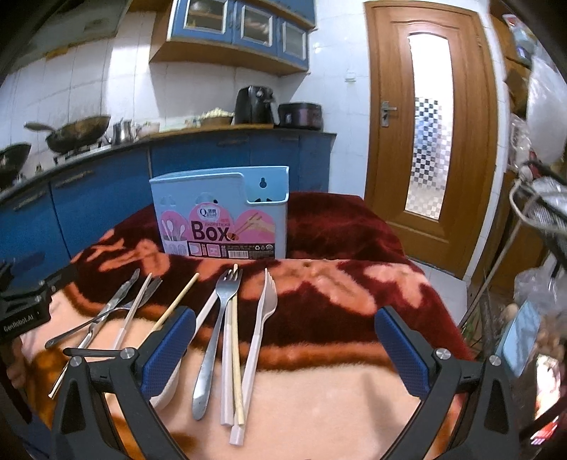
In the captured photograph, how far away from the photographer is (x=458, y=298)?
3.172 feet

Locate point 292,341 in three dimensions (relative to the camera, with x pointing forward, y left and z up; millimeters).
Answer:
(162, -7, -77)

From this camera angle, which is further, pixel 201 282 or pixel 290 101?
pixel 290 101

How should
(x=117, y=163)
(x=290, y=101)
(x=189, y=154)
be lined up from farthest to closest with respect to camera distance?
(x=290, y=101)
(x=189, y=154)
(x=117, y=163)

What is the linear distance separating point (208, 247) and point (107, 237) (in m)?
0.277

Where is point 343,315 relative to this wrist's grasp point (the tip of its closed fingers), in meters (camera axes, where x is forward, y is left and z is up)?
(0.057, -0.053, -0.027)

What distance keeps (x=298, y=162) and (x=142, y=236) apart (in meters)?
1.059

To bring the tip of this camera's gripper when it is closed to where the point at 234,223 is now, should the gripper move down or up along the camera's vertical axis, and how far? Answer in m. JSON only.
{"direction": "up", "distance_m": 0.064}

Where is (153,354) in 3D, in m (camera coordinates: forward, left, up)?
(0.064, 0.050, -0.041)

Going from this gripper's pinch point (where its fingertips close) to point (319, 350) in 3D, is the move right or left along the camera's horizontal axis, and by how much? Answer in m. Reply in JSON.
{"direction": "right", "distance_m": 0.026}

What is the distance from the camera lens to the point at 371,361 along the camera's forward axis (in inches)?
5.50

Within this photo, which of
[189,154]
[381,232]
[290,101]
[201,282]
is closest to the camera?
[201,282]

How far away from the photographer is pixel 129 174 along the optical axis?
1.849 feet

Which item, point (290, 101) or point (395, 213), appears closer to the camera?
point (395, 213)

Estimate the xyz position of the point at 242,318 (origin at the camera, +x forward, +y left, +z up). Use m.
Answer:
(0.184, 0.037, -0.065)

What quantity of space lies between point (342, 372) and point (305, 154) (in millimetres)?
1300

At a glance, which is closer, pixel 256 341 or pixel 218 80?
pixel 256 341

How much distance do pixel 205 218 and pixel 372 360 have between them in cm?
23.6

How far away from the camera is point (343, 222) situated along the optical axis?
0.366m

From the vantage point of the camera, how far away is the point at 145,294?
0.200 metres

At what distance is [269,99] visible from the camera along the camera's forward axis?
107.4 cm

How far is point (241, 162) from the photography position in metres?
0.922

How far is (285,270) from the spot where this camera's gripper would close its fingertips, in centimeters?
12.0

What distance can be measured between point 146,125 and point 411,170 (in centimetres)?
150.3

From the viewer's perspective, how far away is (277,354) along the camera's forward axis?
151 millimetres

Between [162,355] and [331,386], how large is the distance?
0.369ft

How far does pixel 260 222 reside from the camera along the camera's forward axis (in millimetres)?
259
